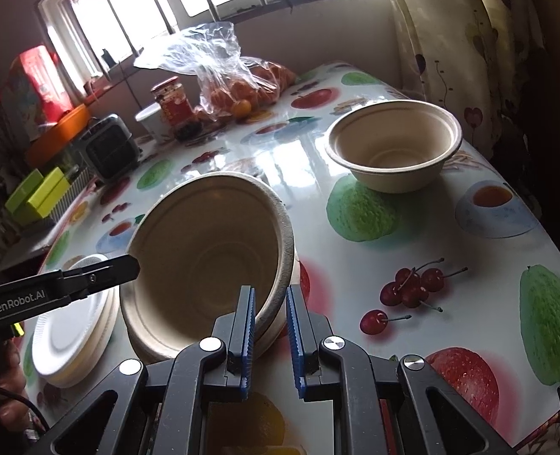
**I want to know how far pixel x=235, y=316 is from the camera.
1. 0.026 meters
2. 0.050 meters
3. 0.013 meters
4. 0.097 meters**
4

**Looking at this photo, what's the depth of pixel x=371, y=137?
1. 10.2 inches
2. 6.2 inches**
1

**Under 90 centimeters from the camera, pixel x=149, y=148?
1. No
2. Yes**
2

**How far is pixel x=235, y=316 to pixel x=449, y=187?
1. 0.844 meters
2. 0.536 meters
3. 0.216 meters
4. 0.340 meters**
3

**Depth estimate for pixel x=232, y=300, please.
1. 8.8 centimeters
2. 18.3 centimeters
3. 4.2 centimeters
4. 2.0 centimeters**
2

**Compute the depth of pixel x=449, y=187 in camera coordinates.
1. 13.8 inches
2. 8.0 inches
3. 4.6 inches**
2

